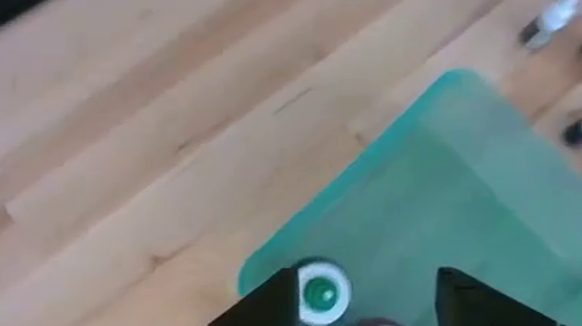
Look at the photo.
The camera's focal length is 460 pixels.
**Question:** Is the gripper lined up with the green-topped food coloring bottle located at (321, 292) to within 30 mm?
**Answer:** no

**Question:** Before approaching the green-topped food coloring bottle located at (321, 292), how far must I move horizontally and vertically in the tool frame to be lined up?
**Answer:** left 16 mm; down 44 mm

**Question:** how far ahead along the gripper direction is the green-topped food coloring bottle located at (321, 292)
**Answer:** 77 mm

